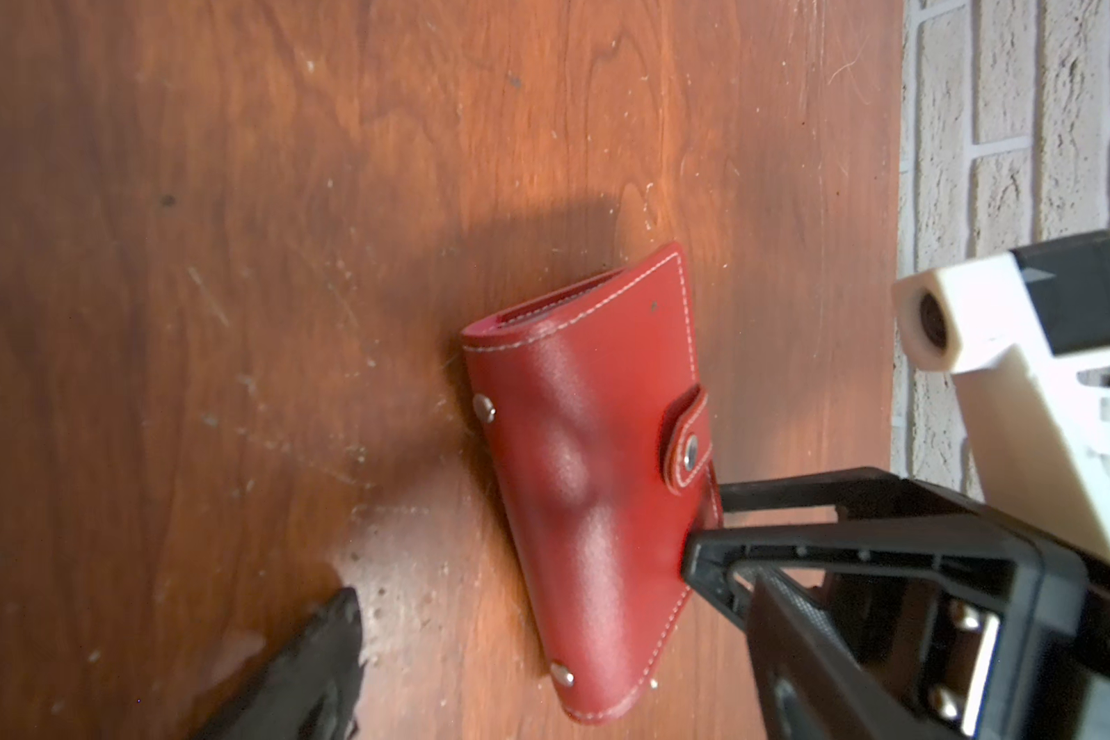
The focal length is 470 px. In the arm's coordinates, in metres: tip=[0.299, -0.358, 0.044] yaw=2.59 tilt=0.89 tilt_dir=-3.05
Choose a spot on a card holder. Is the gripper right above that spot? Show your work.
Card holder: at (587, 484)
Where the gripper would land: (464, 561)
Gap right in the picture ≈ 0.017 m
Gap up in the picture ≈ 0.019 m
Picture right, in the arm's axes = (cos(yaw), sin(yaw)) = (cos(2.59), sin(2.59)) = (-0.852, 0.524)
Picture up, in the arm's axes = (-sin(yaw), cos(yaw)) = (-0.524, -0.852)
Move = gap right × picture right + gap up × picture up = 0.017 × (-0.852, 0.524) + 0.019 × (-0.524, -0.852) = (-0.024, -0.007) m
Target = tip + move = (0.299, -0.358) + (-0.024, -0.007) = (0.275, -0.365) m
Length of the move = √((-0.024)² + (-0.007)²) = 0.025 m
Lined up (within 0.02 m)? 0.025 ≥ 0.02, so no
